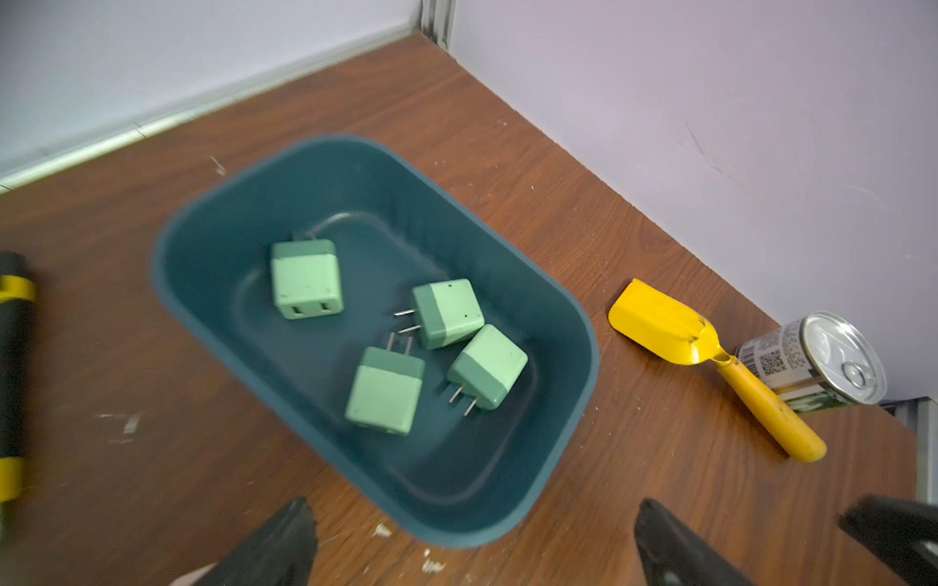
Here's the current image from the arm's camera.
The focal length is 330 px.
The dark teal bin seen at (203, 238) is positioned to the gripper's left.
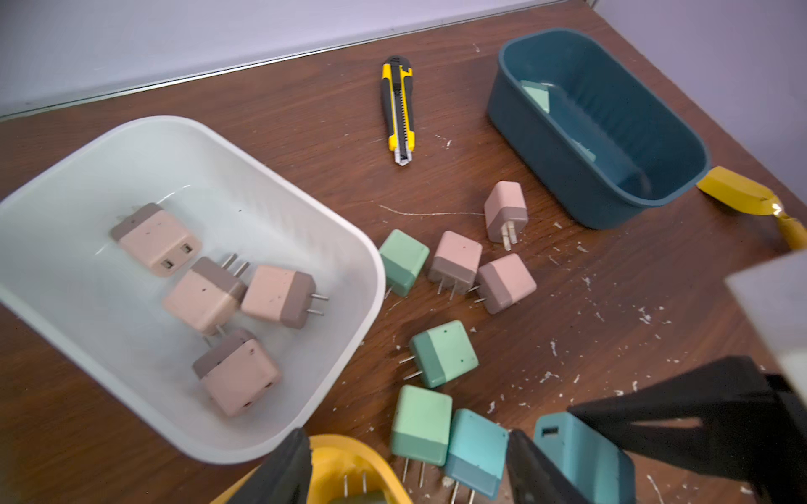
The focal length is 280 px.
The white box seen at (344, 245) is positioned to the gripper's left.
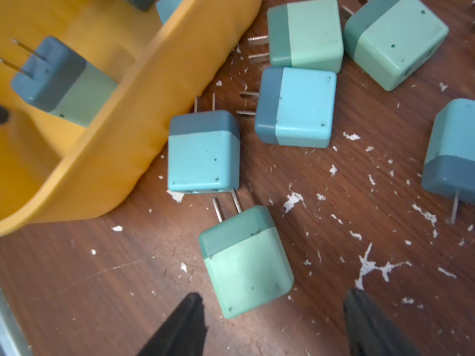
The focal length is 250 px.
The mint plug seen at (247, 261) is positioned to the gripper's left.
